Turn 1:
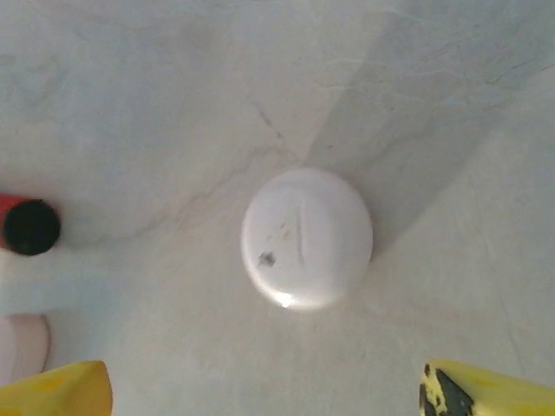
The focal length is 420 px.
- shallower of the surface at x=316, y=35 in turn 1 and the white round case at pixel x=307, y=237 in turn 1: the white round case at pixel x=307, y=237 in turn 1
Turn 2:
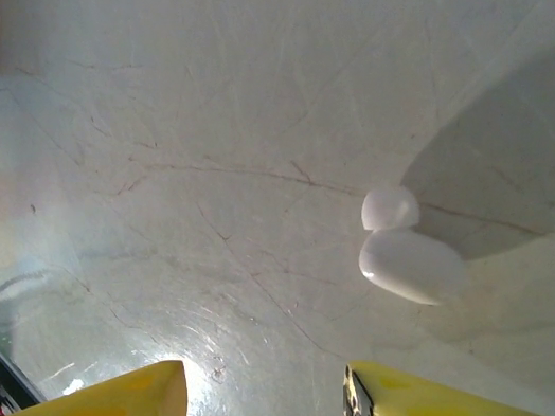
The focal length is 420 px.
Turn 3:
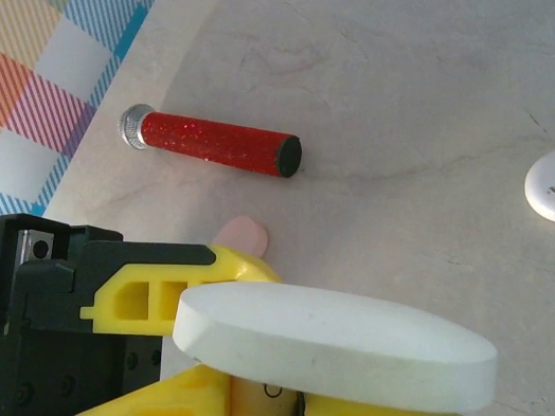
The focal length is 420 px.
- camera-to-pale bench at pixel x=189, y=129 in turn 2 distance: 13 cm
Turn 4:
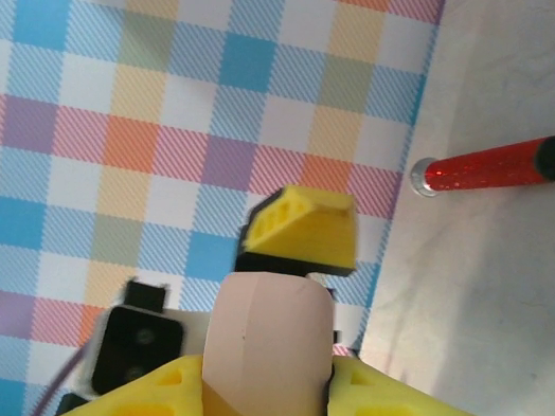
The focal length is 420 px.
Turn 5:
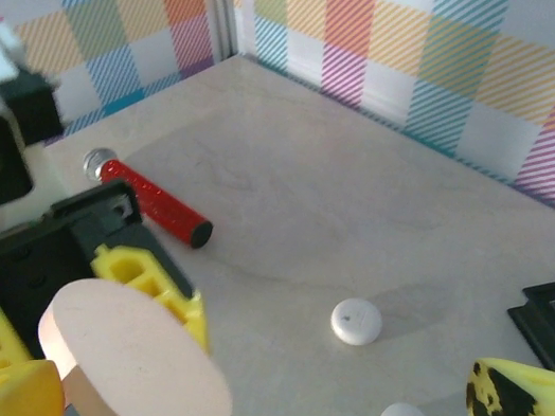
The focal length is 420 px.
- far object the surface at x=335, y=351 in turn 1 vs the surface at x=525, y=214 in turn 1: the surface at x=335, y=351 in turn 1
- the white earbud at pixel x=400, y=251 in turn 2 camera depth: 10 cm
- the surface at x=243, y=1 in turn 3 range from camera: 50 cm
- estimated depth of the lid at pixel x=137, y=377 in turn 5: 10 cm
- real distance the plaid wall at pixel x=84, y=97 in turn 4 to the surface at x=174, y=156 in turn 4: 18 cm
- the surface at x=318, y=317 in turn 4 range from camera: 9 cm
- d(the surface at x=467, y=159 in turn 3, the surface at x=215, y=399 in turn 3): 30 cm
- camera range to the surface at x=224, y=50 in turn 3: 49 cm
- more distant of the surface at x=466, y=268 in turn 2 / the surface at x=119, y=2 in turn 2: the surface at x=119, y=2 in turn 2
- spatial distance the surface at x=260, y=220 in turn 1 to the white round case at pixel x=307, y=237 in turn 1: 2 cm
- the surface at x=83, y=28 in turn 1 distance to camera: 28 cm
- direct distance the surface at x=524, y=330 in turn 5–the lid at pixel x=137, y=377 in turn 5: 43 cm
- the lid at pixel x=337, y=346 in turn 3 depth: 6 cm
